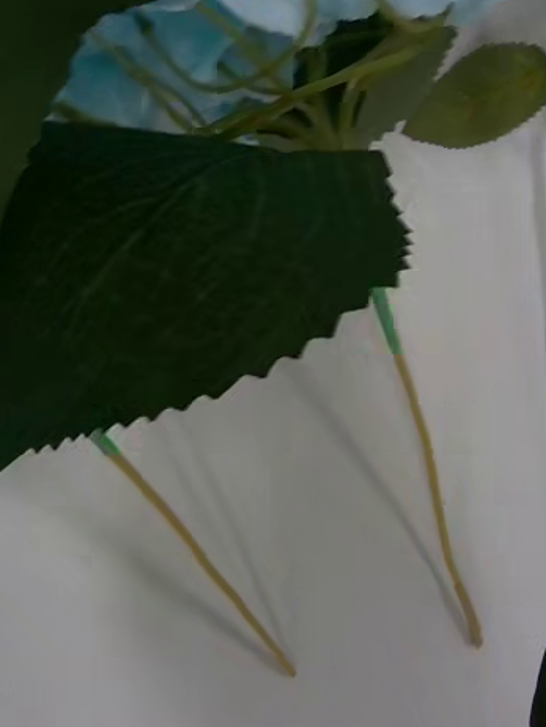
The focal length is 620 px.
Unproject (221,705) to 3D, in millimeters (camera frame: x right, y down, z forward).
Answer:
(-20, 131, 236)

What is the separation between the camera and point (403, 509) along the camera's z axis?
25.0cm

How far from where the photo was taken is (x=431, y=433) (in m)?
0.25

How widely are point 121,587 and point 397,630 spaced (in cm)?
11.8

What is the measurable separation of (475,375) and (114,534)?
0.501 ft

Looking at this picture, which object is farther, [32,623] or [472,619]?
[472,619]

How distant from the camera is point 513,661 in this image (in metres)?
0.28

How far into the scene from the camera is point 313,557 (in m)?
0.24

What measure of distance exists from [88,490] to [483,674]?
0.654 ft

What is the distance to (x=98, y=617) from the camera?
8.40 inches

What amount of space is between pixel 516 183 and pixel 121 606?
0.718 feet

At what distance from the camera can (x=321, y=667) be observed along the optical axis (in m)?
0.25

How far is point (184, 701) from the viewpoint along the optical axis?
23.0 centimetres

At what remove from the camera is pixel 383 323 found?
9.20 inches

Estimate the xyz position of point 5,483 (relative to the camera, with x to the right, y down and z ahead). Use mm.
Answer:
(-85, 38, 196)

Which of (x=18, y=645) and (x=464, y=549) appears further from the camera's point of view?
(x=464, y=549)

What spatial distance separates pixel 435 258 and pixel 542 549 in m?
0.14

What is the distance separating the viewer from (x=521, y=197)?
0.809 ft

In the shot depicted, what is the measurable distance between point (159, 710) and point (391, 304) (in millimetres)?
174

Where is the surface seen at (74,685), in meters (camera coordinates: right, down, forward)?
(-0.069, 0.112, 0.214)
